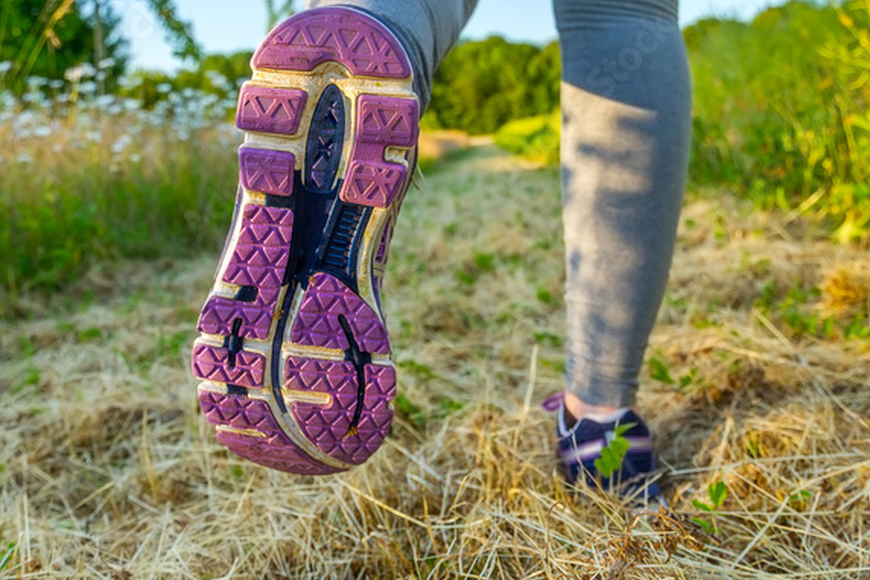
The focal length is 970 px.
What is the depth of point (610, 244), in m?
0.750
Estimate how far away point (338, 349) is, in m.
0.549
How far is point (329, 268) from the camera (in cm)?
56.4
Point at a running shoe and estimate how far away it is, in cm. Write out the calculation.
Pixel: (311, 245)
Edge pixels: (283, 469), (342, 8)
Span in the image = √((342 − 283)² + (469 − 8)²) = 465 px
Actual span ≈ 26.8 cm
Distance from the camera = focal length × actual span / span in the image = 970 × 26.8 / 465 = 55.9 cm
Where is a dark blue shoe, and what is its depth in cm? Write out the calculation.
Pixel: (593, 443)
Edge pixels: (540, 404), (665, 501)
Span in the image = √((665 − 540)² + (501 − 404)²) = 158 px
Actual span ≈ 12.4 cm
Distance from the camera = focal length × actual span / span in the image = 970 × 12.4 / 158 = 76.1 cm
